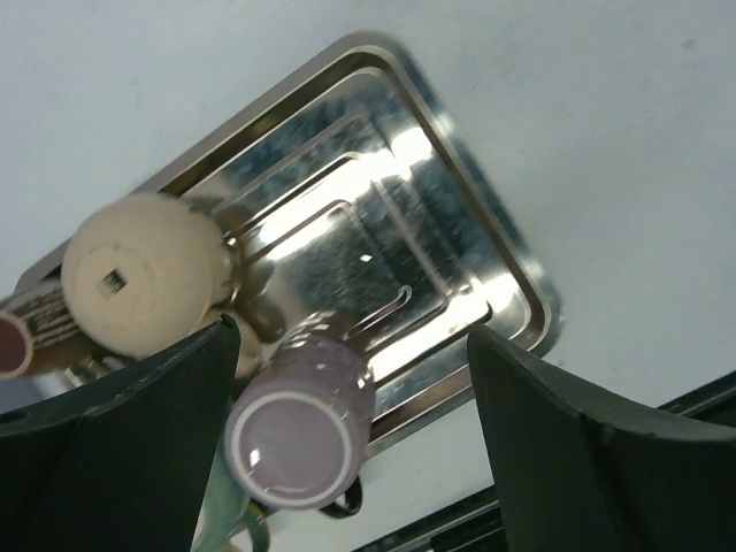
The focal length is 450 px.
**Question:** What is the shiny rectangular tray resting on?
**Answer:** A pale, whitish surface

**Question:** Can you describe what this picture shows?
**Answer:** Two dark gripper fingers reach over a shiny metal tray on a pale surface, with several rounded cup-like objects, including cream and purple ones, grouped at the left.

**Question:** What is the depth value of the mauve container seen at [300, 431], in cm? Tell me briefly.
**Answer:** 25.7 centimeters.

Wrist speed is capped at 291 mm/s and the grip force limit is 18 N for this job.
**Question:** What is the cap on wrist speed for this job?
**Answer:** The wrist speed is capped at 291 mm/s.

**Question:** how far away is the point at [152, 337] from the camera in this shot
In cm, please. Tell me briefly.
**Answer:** Depth: 26.4 centimeters.

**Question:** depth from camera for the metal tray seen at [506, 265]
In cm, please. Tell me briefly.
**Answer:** About 32.1 centimeters.

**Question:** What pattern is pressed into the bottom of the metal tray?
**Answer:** Nested rectangular ridges

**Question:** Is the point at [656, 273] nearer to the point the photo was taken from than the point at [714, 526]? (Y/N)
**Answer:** N.

